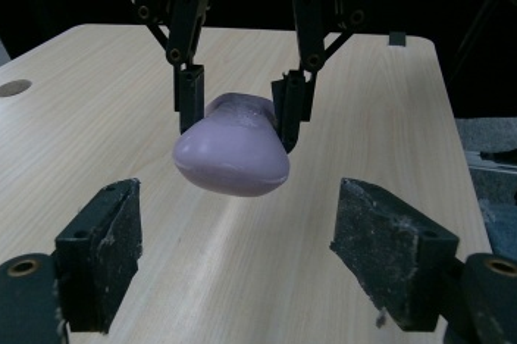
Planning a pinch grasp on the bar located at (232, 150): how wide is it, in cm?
Close to 4.9 cm.
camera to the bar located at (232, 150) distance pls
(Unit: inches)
Roughly 5.4 in.
